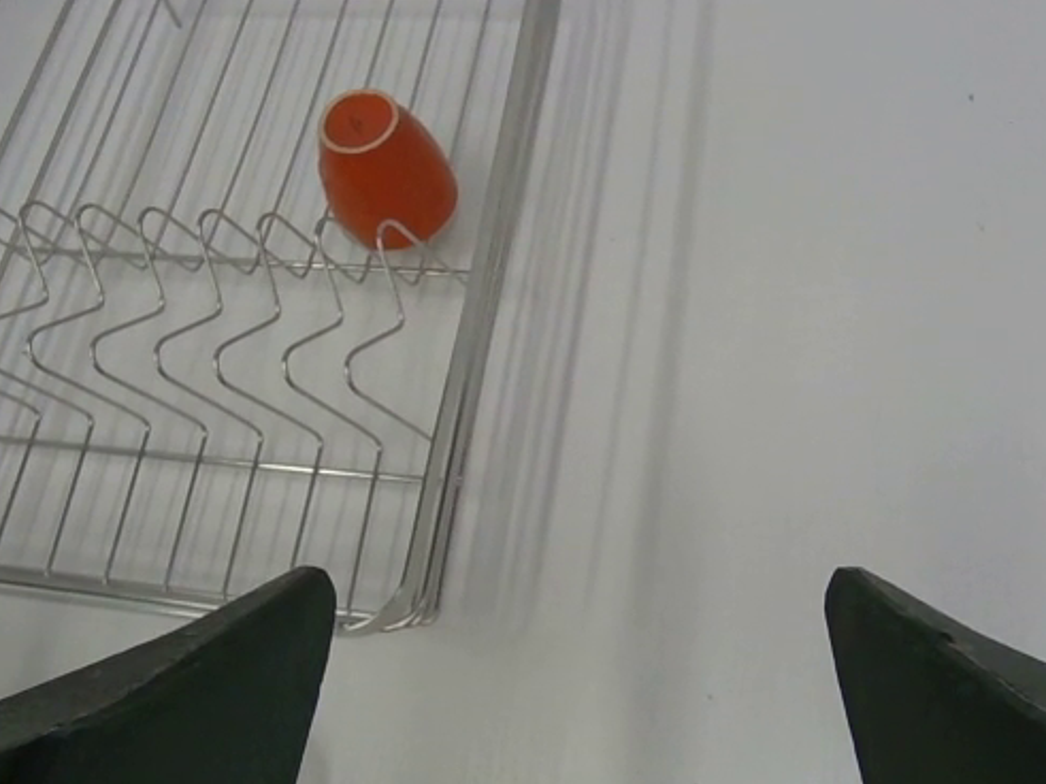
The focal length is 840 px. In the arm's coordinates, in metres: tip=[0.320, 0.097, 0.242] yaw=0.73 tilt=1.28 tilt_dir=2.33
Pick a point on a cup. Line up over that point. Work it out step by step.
Cup: at (382, 167)
Going straight down, the gripper lands at: (640, 726)
Error right in the image: about -0.110 m
Error up in the image: about 0.239 m
Image right, in the arm's axes = (cos(yaw), sin(yaw)) = (cos(0.73), sin(0.73)) = (0.745, 0.667)
Image up, in the arm's axes = (-sin(yaw), cos(yaw)) = (-0.667, 0.745)
Move = error right * image right + error up * image up = -0.110 * (0.745, 0.667) + 0.239 * (-0.667, 0.745) = (-0.241, 0.105) m
Target = tip + move = (0.320, 0.097) + (-0.241, 0.105) = (0.079, 0.202) m
Distance to move = sqrt((-0.241)^2 + 0.105^2) = 0.263 m
Lined up before moving (within 0.02 m)? 0.263 >= 0.02, so no
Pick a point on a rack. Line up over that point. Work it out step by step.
Rack: at (188, 395)
Going straight down, the gripper lands at: (640, 726)
Error right in the image: about -0.232 m
Error up in the image: about 0.166 m
Image right, in the arm's axes = (cos(yaw), sin(yaw)) = (cos(0.73), sin(0.73)) = (0.745, 0.667)
Image up, in the arm's axes = (-sin(yaw), cos(yaw)) = (-0.667, 0.745)
Move = error right * image right + error up * image up = -0.232 * (0.745, 0.667) + 0.166 * (-0.667, 0.745) = (-0.284, -0.031) m
Target = tip + move = (0.320, 0.097) + (-0.284, -0.031) = (0.036, 0.066) m
Distance to move = sqrt((-0.284)^2 + (-0.031)^2) = 0.286 m
Lined up before moving (within 0.02 m)? 0.286 >= 0.02, so no
